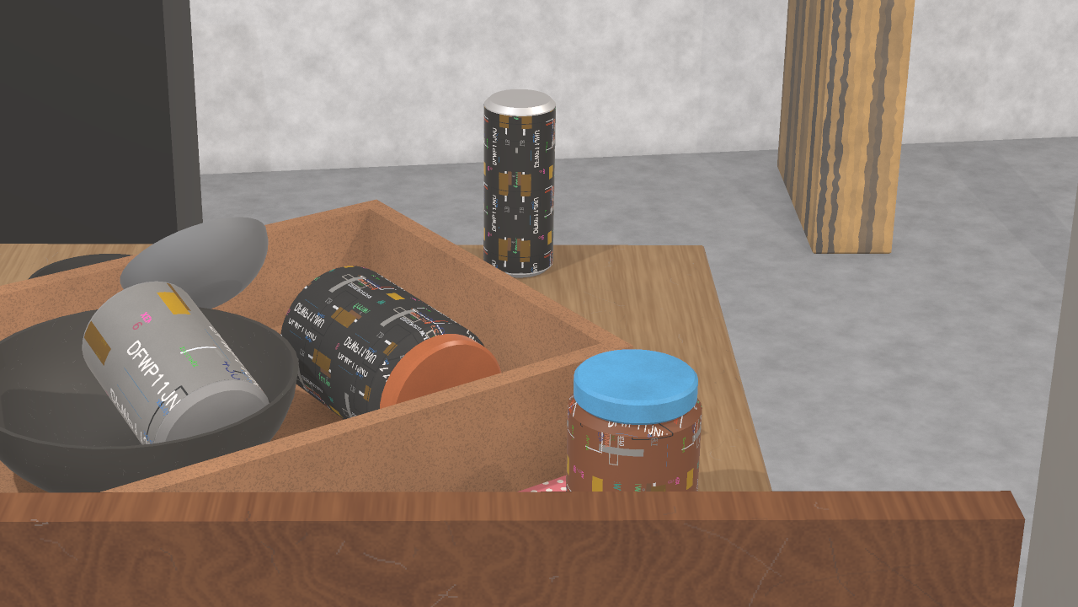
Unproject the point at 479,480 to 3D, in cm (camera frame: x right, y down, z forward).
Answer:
(-3.5, 10.4, 115.1)

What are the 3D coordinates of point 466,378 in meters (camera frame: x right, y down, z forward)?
(-0.044, 0.045, 1.173)

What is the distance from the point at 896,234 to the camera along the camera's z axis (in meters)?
4.048

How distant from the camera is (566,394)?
46.01 inches

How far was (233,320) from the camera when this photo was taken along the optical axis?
4.046 ft

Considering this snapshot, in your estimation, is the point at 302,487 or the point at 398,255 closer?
the point at 302,487

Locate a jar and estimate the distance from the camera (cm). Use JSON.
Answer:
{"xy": [376, 344], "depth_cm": 116.9}

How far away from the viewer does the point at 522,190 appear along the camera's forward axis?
1440 mm

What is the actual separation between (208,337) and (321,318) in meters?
0.092

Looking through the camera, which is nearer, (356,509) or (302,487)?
(356,509)

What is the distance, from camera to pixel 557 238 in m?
4.005

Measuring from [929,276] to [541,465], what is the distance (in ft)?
9.136

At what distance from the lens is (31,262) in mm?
1487

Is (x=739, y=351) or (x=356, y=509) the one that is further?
(x=739, y=351)

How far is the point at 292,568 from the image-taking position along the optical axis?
672mm

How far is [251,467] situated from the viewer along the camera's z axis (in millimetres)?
1049

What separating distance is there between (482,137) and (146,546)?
3756 mm

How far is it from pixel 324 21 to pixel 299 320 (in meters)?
3.081
